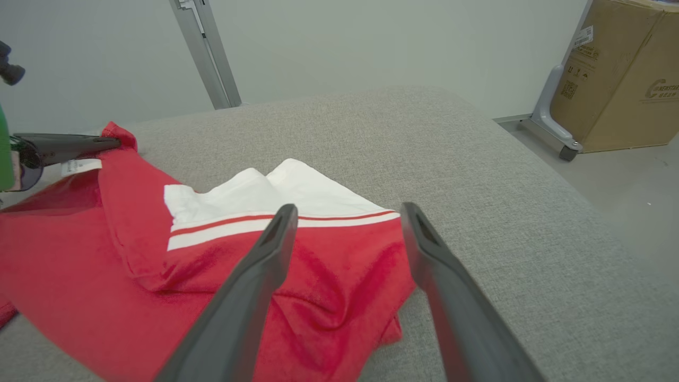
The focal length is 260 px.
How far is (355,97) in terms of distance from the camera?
1.238 feet

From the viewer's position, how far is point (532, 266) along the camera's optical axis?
18.2 cm

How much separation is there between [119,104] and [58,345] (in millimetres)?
614

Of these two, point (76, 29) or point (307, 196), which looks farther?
point (76, 29)

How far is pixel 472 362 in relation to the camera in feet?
0.181

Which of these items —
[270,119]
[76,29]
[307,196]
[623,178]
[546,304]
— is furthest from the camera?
[623,178]

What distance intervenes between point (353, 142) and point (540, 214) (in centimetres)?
18.3

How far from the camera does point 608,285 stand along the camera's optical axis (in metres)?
0.170

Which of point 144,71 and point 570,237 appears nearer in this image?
point 570,237

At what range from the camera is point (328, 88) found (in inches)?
26.13

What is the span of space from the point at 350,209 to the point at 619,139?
3.663ft

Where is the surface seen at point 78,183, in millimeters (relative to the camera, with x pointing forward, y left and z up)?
(237, 248, 5)

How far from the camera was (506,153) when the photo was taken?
0.278 meters

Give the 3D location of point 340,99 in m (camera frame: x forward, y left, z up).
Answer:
(0.376, 0.000, 0.128)

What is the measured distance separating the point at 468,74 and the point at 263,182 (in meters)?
0.736

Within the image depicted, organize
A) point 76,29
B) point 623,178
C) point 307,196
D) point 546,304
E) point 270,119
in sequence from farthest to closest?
point 623,178
point 76,29
point 270,119
point 307,196
point 546,304

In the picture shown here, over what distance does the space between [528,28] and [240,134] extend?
81.8cm

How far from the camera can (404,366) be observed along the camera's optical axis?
0.144m

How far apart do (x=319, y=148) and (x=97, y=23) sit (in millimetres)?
559

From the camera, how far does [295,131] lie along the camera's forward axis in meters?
0.308

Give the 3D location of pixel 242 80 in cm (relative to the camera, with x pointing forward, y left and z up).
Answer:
(61.5, 23.1, 25.5)

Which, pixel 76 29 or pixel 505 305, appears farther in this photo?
pixel 76 29

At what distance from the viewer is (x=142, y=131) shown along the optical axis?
32.7 centimetres
